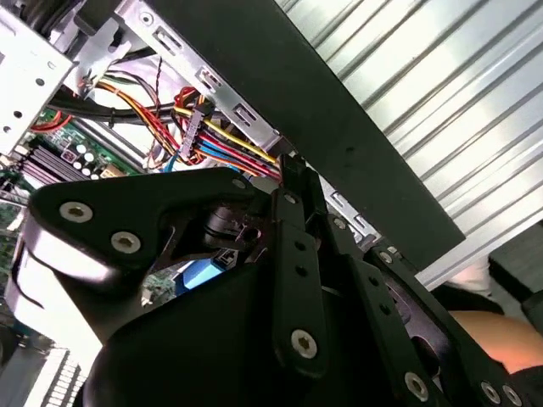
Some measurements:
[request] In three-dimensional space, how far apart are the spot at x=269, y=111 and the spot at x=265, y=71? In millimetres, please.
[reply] 18 millimetres
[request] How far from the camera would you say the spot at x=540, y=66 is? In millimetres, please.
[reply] 335 millimetres
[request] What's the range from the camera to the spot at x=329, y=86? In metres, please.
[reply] 0.150 metres
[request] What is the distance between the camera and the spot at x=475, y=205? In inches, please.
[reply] 16.5 inches
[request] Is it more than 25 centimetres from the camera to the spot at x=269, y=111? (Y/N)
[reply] N
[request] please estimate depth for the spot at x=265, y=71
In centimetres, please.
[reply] 14.4 centimetres
